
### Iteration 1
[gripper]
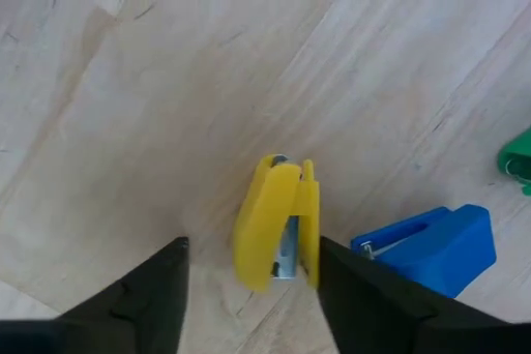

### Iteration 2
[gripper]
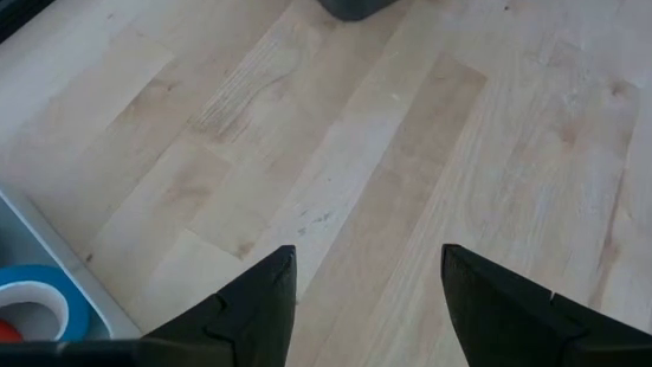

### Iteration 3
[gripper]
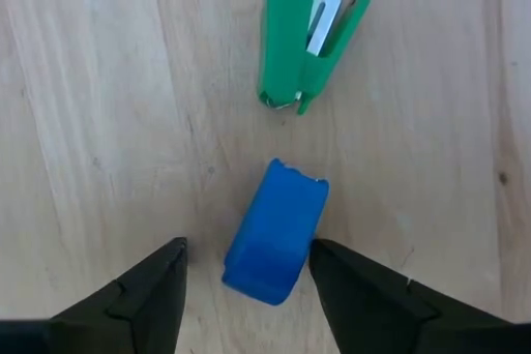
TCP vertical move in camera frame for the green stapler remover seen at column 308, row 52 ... up
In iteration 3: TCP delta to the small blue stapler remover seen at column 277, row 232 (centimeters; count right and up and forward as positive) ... +0.6, +1.4, -1.7
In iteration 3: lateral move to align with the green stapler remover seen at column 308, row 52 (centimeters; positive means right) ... +1.4
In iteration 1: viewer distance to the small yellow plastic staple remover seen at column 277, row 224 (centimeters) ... 9.1
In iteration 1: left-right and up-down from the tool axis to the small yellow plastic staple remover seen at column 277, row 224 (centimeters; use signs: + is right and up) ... +0.6, +1.5
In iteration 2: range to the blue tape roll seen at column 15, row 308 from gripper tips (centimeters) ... 23.1
